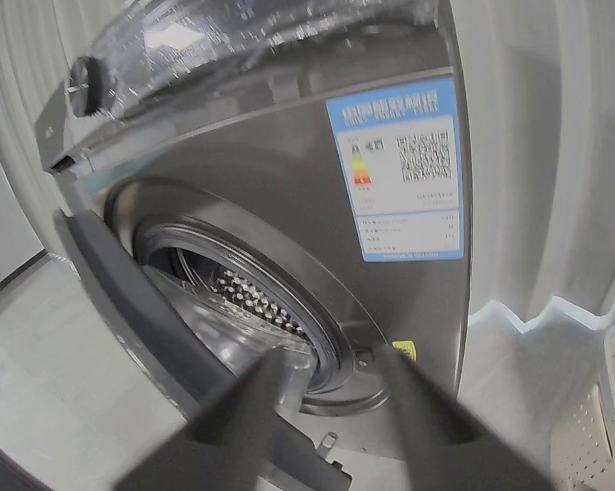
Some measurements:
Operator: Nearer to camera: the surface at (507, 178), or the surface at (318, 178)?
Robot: the surface at (318, 178)
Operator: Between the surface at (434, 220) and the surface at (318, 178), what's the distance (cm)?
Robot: 7.7 cm
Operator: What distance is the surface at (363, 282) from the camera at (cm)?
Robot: 21.1 cm
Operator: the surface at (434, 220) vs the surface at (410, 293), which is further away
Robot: the surface at (410, 293)
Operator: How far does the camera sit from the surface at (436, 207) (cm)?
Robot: 15.0 cm
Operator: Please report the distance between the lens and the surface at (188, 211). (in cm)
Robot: 25.3 cm
